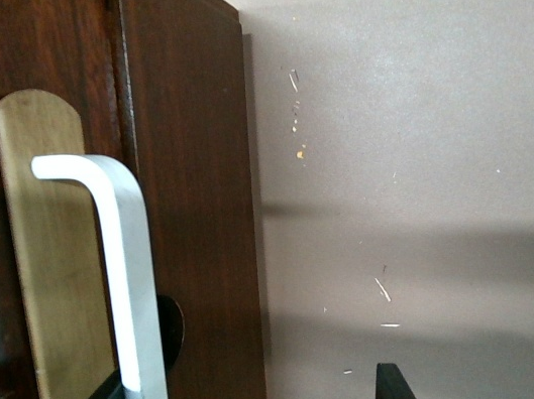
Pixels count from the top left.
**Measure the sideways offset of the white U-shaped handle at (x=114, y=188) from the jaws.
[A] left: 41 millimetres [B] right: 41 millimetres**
[A] left: 41 millimetres

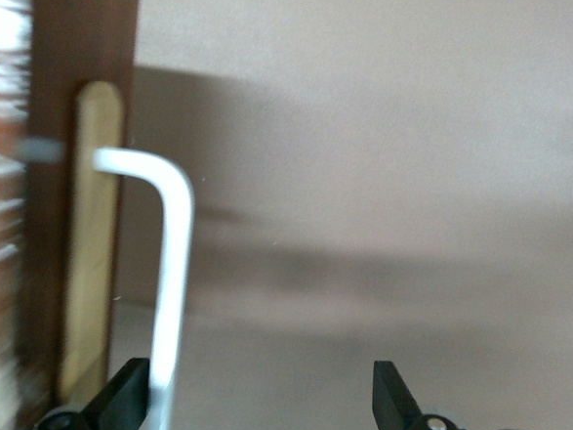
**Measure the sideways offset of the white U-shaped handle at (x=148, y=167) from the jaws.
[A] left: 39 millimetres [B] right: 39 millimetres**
[A] left: 39 millimetres

